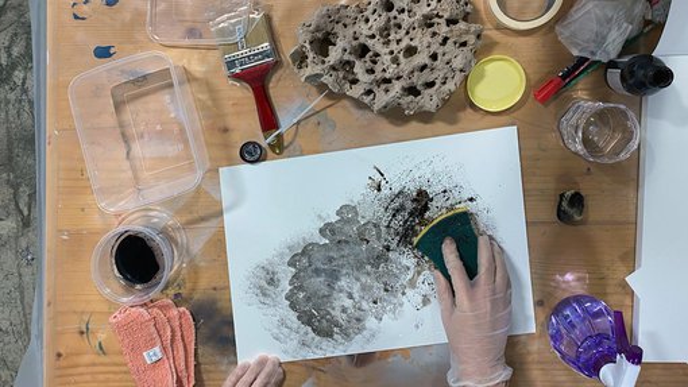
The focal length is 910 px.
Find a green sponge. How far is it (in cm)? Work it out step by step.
Location: (453, 231)
Opposite edges: (429, 224), (476, 262)
Size in pixels = sqrt((476 - 429)**2 + (262 - 224)**2) = 60 px
True size ~ 8.1 cm
Distance = focal length * true size / size in pixels = 910 * 8.1 / 60 = 122.8 cm
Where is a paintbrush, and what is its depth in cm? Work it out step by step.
Location: (255, 70)
Opposite edges: (251, 15), (275, 153)
Size in pixels = sqrt((275 - 251)**2 + (153 - 15)**2) = 140 px
True size ~ 18.6 cm
Distance = focal length * true size / size in pixels = 910 * 18.6 / 140 = 120.9 cm
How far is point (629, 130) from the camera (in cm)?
120.0
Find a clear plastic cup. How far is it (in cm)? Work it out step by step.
Location: (139, 256)
Opposite edges: (101, 293), (177, 221)
Size in pixels = sqrt((177 - 101)**2 + (293 - 221)**2) = 105 px
True size ~ 14.0 cm
Distance = focal length * true size / size in pixels = 910 * 14.0 / 105 = 121.3 cm
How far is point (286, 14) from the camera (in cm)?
121.8
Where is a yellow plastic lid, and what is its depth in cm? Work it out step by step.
Location: (497, 84)
Opposite edges: (470, 97), (522, 68)
Size in pixels = sqrt((522 - 470)**2 + (97 - 68)**2) = 60 px
True size ~ 8.1 cm
Distance = focal length * true size / size in pixels = 910 * 8.1 / 60 = 122.8 cm
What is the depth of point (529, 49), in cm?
120.9
